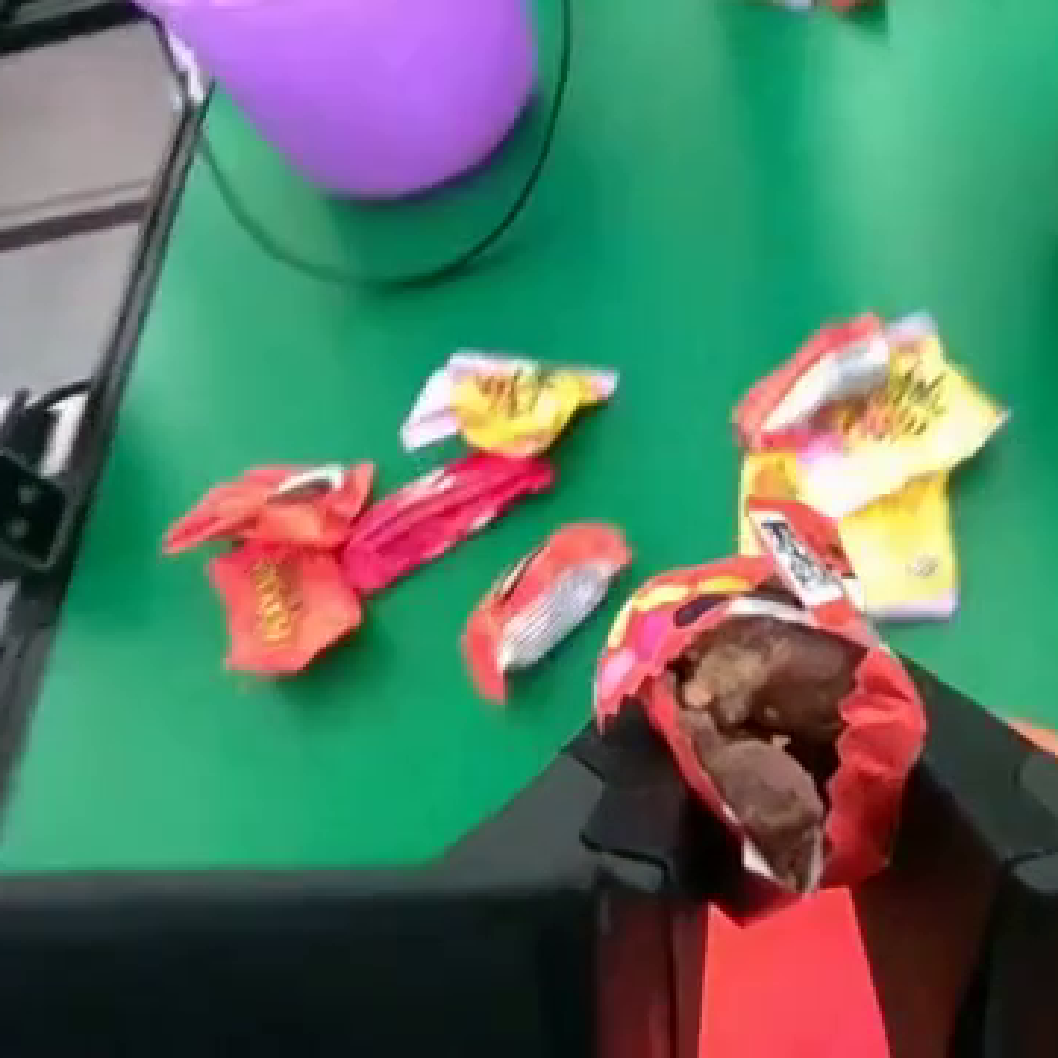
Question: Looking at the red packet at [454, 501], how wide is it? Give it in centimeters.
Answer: Around 3.0 centimeters.

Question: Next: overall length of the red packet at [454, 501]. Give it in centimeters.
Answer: Around 8.5 centimeters.

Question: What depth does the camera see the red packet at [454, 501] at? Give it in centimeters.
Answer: Around 38.2 centimeters.

